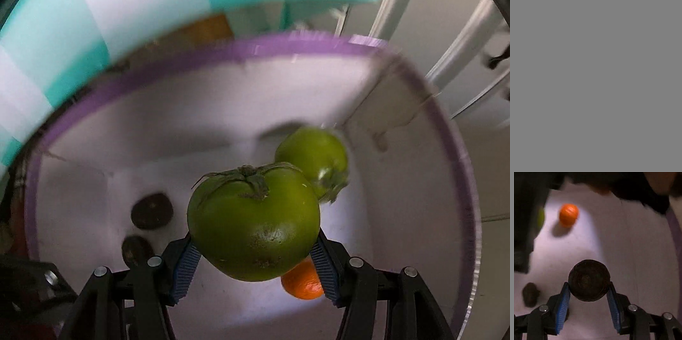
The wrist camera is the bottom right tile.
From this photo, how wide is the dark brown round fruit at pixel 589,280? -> Approximately 3.9 cm.
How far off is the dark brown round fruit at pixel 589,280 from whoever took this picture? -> Approximately 10.5 cm.
